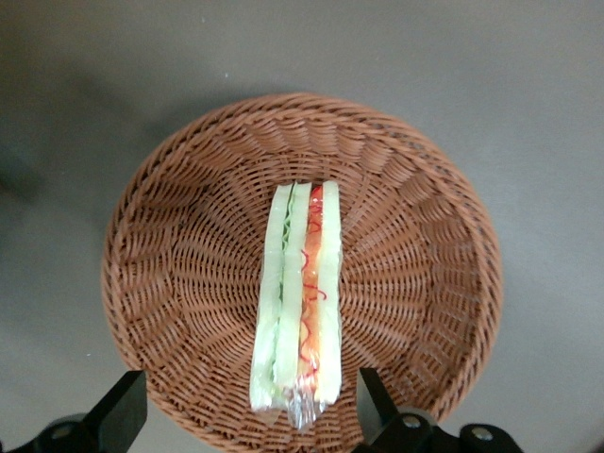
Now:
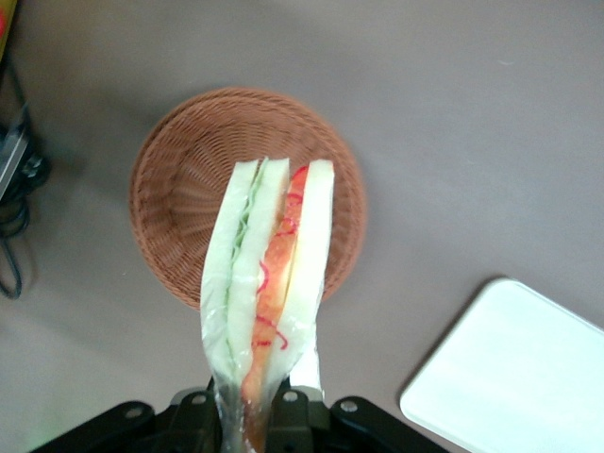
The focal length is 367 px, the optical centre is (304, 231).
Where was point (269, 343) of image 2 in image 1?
moved
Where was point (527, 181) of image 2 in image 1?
out of view
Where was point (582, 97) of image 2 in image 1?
out of view
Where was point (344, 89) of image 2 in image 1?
[475, 114]
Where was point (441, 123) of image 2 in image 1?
out of view
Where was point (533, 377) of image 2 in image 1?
out of view
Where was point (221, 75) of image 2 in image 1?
[279, 70]
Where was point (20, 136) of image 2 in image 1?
out of view
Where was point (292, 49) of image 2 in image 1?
[401, 41]
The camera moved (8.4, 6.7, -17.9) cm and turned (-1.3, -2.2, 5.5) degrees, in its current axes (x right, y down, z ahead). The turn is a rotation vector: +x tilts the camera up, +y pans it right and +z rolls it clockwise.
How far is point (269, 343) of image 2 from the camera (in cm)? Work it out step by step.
Match in image 1: it moved, so can't triangulate
Depth ≈ 12.5 cm
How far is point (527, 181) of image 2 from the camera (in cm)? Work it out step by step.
Match in image 1: out of view, so can't triangulate
Depth ≈ 47.0 cm
